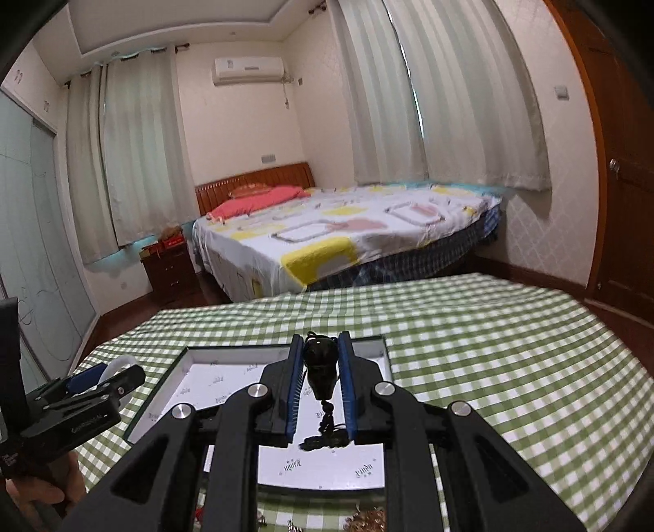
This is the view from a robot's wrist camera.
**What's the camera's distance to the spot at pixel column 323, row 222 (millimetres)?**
959 mm

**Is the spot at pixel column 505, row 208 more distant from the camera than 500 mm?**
yes

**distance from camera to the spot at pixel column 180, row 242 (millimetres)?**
1947 mm

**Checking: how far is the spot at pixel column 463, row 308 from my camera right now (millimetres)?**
390 mm

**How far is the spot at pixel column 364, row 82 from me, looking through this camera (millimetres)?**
1517 mm

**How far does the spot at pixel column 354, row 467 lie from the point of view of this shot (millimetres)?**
193 mm

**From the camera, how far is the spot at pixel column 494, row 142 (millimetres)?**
1027 mm

